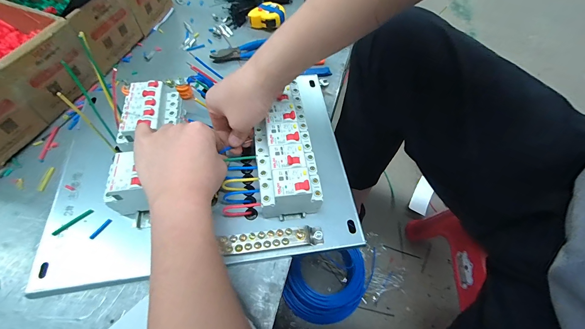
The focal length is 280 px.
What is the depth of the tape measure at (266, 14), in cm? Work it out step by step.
Opposite edges: (247, 16), (285, 16)
Actual size ≈ 8.6 cm
Apparent size = 285 - 247 = 38 px
Depth = focal length · actual size / apparent size = 280 · 8.6 / 38 = 63.4 cm
